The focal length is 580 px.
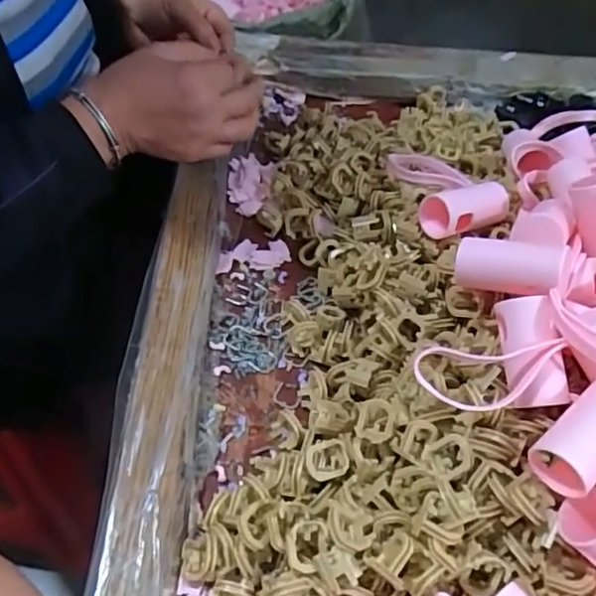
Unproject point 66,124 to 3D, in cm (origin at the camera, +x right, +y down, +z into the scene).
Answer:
(-17.5, -13.1, 44.0)

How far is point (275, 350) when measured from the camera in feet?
1.387

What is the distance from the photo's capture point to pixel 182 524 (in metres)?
0.336

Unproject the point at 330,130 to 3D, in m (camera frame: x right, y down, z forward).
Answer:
(0.031, -0.159, 0.553)

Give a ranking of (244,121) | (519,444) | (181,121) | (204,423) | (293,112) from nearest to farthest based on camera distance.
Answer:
(519,444) → (204,423) → (181,121) → (244,121) → (293,112)

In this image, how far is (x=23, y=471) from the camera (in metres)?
0.662

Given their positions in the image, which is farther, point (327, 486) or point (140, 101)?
point (140, 101)

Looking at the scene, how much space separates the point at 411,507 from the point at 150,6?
1.611 ft

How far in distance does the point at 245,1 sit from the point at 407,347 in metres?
0.773

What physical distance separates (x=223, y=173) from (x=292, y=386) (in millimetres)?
215

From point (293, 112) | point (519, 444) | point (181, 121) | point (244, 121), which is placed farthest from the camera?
point (293, 112)

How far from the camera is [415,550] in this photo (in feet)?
0.992

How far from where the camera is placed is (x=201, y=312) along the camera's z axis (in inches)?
16.70

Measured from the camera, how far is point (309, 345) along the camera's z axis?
42.3 cm

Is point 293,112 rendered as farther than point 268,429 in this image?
Yes

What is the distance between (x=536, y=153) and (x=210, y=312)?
285 millimetres

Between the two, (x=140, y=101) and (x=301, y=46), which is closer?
(x=140, y=101)

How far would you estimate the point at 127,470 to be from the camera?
0.348 m

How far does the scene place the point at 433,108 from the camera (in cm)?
60.5

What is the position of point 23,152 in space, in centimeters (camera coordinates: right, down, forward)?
(-19.4, -10.3, 41.2)

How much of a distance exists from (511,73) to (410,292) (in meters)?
0.351

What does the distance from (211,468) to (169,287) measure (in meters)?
0.137

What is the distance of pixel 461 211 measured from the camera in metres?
0.400
